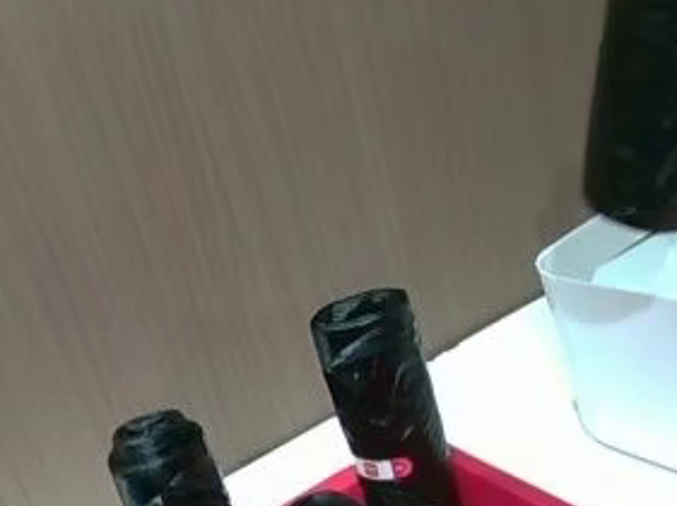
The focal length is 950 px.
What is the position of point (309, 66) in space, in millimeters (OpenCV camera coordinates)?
(-20, -122, 627)

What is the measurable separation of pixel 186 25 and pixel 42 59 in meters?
0.094

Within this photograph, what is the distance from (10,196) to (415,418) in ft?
0.861

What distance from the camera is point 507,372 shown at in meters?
0.689

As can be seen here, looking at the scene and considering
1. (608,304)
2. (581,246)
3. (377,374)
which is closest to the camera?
(377,374)

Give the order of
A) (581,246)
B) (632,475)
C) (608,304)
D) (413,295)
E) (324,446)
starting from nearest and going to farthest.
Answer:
(608,304) → (632,475) → (581,246) → (324,446) → (413,295)

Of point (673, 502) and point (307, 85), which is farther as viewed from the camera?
point (307, 85)

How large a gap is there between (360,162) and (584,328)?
198 millimetres

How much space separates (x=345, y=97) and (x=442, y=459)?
27.8 cm

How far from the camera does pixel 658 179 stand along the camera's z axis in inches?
12.96

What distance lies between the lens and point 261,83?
0.609 meters

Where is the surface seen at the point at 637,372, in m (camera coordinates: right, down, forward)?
(0.155, 0.063, 0.528)

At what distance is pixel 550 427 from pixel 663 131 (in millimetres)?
331

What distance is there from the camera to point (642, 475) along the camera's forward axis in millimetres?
550

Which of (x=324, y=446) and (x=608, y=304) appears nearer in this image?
(x=608, y=304)

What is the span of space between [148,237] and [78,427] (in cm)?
12.7

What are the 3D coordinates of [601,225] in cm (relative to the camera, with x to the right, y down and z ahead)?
(15.5, -1.6, 60.0)

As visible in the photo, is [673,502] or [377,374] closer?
[377,374]

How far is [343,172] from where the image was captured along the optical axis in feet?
2.152

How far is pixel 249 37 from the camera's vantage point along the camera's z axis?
1.963 ft

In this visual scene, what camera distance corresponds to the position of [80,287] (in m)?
0.562

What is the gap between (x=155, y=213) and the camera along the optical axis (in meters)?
0.583

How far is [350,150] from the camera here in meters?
0.656
